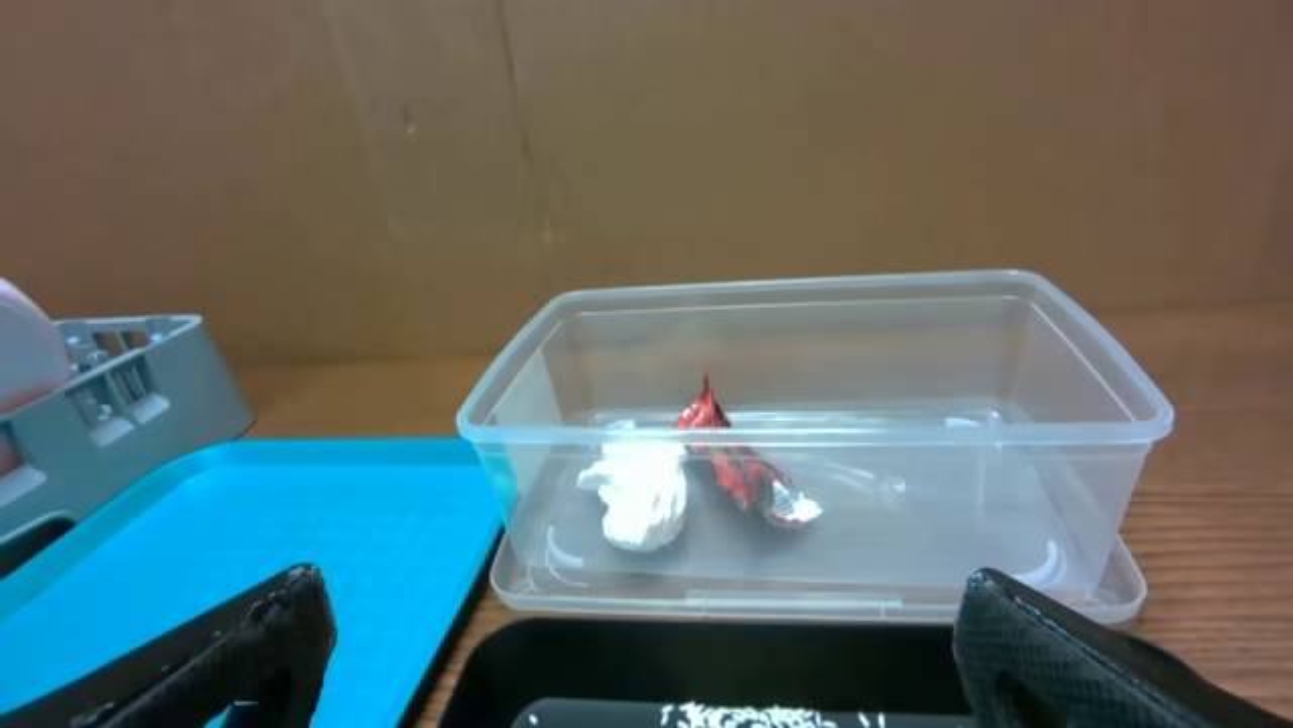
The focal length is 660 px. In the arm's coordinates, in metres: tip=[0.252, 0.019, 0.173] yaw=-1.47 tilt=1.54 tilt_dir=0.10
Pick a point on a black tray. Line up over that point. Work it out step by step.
Black tray: pixel (613, 666)
Spot straight below the gripper: below the image
Error right in the image ≈ -0.032 m
Error up in the image ≈ 0.126 m
Image right, in the arm's axes = (cos(yaw), sin(yaw)) = (cos(-1.47), sin(-1.47)) = (0.101, -0.995)
Image up, in the arm's axes = (-sin(yaw), cos(yaw)) = (0.995, 0.101)
Move = error right * image right + error up * image up = -0.032 * (0.101, -0.995) + 0.126 * (0.995, 0.101) = (0.122, 0.045) m
New position = tip + move = (0.252, 0.019) + (0.122, 0.045) = (0.374, 0.064) m
Distance to move = sqrt(0.122^2 + 0.045^2) = 0.130 m
Lined up before moving (within 0.02 m)? 0.130 >= 0.02, so no
